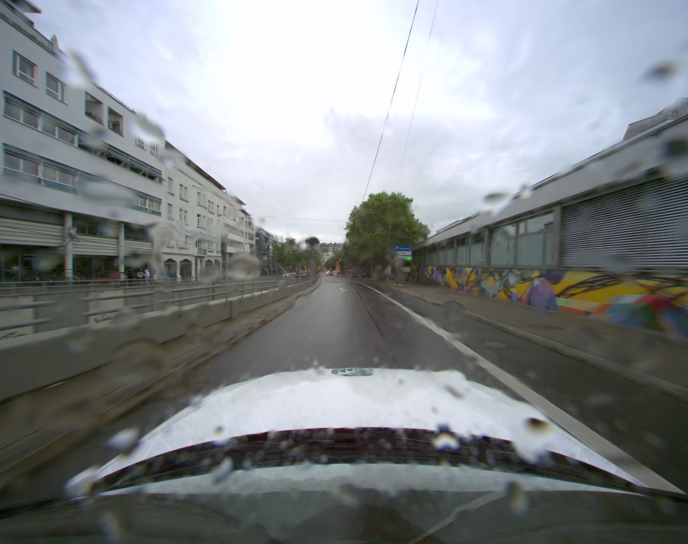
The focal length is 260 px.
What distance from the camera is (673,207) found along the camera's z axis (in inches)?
250

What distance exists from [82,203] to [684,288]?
3451cm

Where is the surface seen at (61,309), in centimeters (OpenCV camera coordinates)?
(-1201, 161, 1077)

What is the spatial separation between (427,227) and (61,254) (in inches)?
1472

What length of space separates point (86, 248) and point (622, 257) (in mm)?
35326

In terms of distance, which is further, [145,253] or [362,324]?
[145,253]

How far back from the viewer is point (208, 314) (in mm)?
6537

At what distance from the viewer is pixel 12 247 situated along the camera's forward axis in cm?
1864

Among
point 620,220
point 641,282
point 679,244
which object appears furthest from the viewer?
point 620,220

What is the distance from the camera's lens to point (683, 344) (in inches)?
200

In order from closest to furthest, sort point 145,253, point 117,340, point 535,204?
point 117,340, point 535,204, point 145,253

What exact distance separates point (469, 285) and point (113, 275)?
98.3 ft

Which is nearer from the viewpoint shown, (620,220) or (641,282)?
(641,282)

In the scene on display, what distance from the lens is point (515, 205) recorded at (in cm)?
1272

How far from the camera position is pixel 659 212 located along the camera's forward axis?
6.63 m

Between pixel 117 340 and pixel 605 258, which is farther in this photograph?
pixel 605 258

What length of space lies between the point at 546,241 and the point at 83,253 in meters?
34.2

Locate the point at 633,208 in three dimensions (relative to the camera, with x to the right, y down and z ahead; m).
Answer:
(8.01, -1.72, 7.25)

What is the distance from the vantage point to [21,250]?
19.2 metres

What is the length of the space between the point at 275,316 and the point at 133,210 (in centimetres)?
2778

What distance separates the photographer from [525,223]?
12.6 meters

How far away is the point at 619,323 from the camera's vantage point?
722cm

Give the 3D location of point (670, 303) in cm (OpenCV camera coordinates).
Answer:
(770, 77, 616)
